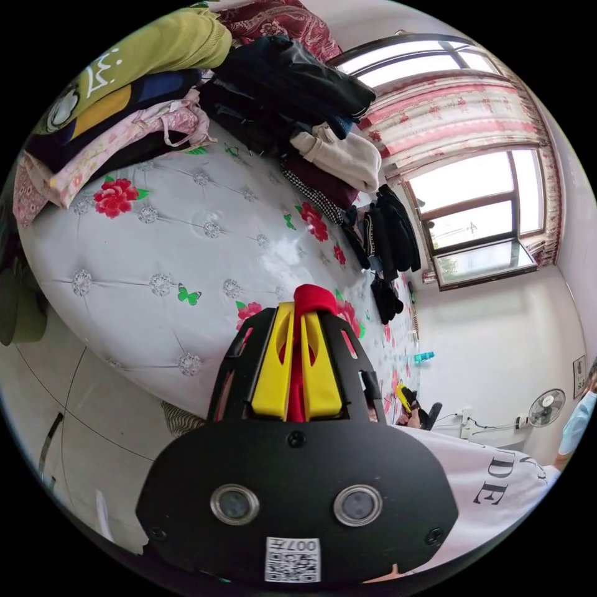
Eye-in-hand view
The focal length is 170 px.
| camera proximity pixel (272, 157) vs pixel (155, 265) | pixel (155, 265) |
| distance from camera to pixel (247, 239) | 33.1cm |
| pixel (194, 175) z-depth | 25.0cm |
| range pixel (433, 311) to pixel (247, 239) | 257.2cm |
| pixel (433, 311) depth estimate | 199.1cm |
